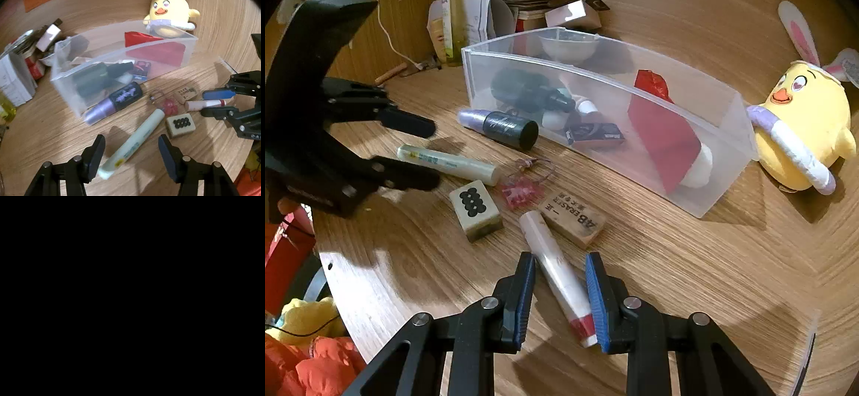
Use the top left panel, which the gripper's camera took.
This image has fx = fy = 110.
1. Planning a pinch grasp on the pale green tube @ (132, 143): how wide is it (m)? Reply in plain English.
The breadth of the pale green tube @ (132, 143) is about 0.016 metres.
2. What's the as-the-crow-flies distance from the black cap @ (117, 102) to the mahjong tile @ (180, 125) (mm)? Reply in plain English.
Straight-line distance, the black cap @ (117, 102) to the mahjong tile @ (180, 125): 85 millimetres.
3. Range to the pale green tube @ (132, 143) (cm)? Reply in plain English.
The depth of the pale green tube @ (132, 143) is 11.7 centimetres.
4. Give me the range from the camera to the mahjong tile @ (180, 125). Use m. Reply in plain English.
The distance from the camera to the mahjong tile @ (180, 125) is 0.125 metres.
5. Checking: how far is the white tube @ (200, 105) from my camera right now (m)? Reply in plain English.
The white tube @ (200, 105) is at a depth of 0.144 metres.
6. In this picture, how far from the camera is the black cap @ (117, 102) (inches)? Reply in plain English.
The camera sees the black cap @ (117, 102) at a depth of 5.6 inches.
